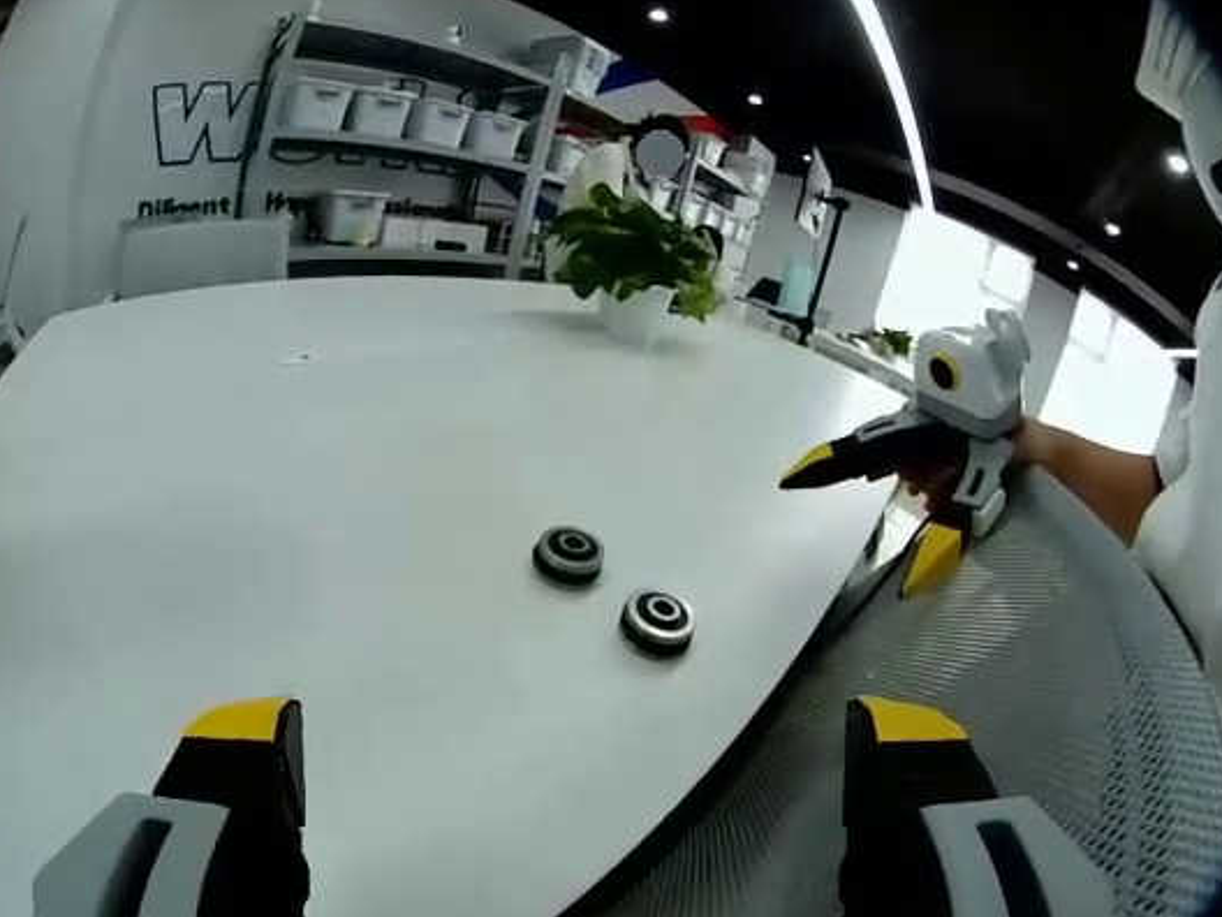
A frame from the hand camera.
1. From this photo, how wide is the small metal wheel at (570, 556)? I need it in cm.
I'd say 4.0 cm.
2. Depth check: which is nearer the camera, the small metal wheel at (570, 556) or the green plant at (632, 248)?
The nearer one is the small metal wheel.
